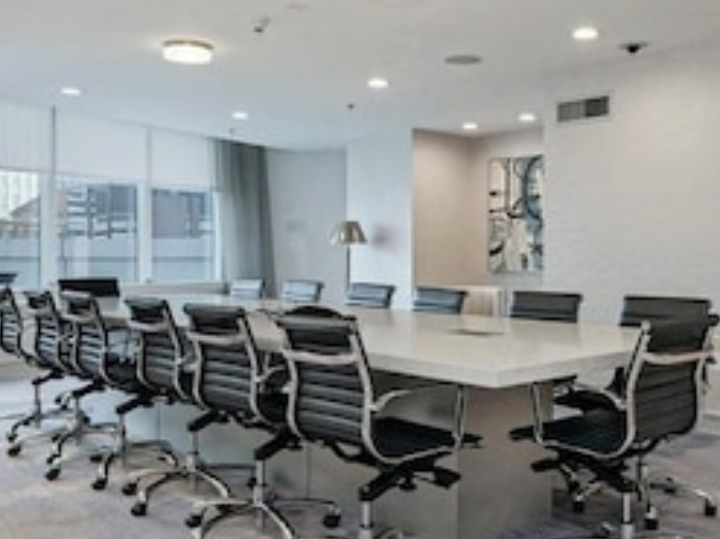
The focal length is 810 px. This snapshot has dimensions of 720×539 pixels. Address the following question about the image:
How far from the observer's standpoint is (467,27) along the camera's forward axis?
5.01m

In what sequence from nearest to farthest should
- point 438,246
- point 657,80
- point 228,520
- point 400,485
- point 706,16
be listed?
point 400,485 → point 228,520 → point 706,16 → point 657,80 → point 438,246

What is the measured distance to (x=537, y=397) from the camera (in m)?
3.55

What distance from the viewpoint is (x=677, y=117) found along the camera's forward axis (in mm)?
5369

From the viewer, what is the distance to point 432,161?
9.42 metres

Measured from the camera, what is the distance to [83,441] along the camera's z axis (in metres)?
5.49

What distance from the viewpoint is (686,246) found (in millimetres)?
5342

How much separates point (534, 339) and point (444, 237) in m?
6.14

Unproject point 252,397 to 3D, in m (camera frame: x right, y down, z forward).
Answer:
(-0.42, 0.52, 3.41)

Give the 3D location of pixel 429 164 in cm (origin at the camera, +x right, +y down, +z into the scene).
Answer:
(86, -122, 939)

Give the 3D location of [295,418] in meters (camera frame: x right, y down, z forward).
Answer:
(-0.22, 0.55, 3.06)

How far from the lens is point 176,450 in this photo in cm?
499

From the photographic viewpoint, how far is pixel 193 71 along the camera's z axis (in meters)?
6.62

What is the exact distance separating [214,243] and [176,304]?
6.24 metres

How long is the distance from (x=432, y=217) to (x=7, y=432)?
5.12 metres

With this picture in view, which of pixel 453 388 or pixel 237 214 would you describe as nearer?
pixel 453 388

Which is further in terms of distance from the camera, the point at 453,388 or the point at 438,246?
the point at 438,246

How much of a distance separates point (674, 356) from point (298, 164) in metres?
8.77

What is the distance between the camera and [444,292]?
5032mm

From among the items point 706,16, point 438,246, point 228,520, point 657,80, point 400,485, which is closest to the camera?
point 400,485

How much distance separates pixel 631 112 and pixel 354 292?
240 centimetres

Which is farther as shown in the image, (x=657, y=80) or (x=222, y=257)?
(x=222, y=257)

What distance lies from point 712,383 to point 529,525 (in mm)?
2308
